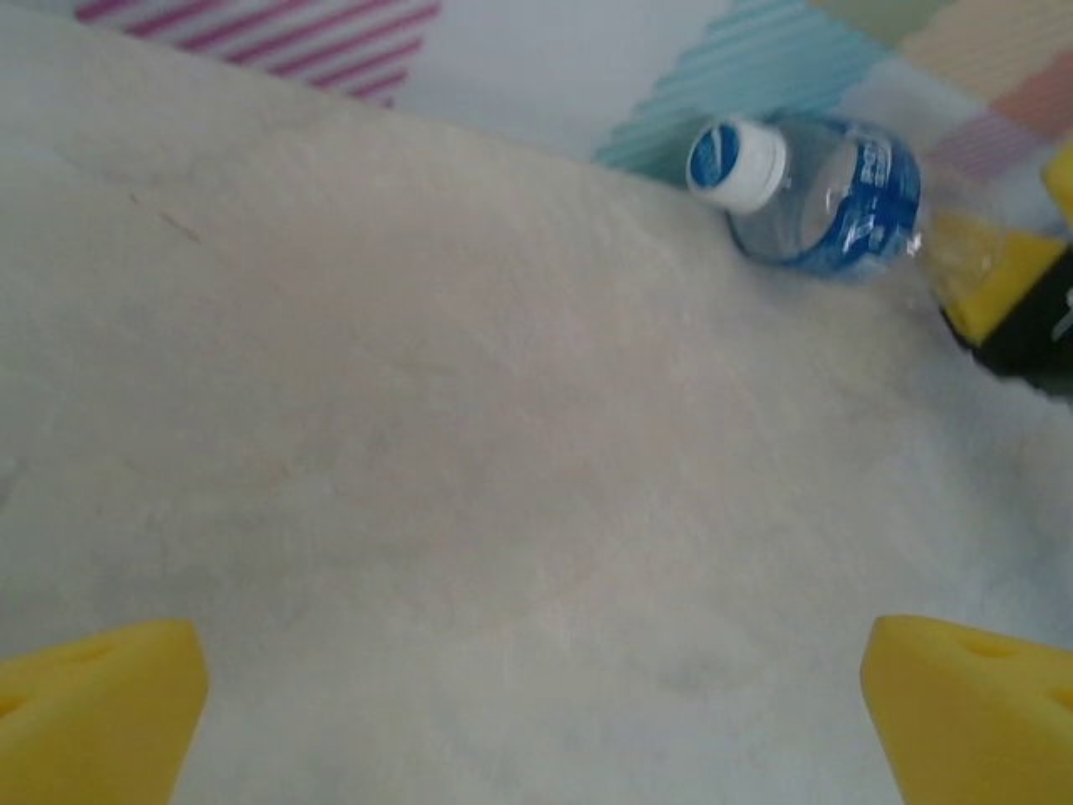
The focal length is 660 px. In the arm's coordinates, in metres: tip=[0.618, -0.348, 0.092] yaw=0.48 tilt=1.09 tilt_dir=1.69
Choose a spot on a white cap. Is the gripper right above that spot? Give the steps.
White cap: at (735, 166)
Going straight down, the gripper lands at: (372, 696)
Error right in the picture ≈ 0.104 m
Error up in the picture ≈ 0.182 m
Picture right, in the arm's axes = (cos(yaw), sin(yaw)) = (cos(0.48), sin(0.48)) = (0.887, 0.462)
Picture up, in the arm's axes = (-sin(yaw), cos(yaw)) = (-0.462, 0.887)
Move = error right * picture right + error up * picture up = 0.104 * (0.887, 0.462) + 0.182 * (-0.462, 0.887) = (0.008, 0.209) m
Target = tip + move = (0.618, -0.348) + (0.008, 0.209) = (0.626, -0.139) m
Distance to move = sqrt(0.008^2 + 0.209^2) = 0.209 m
Lined up (within 0.02 m)? 0.209 >= 0.02, so no
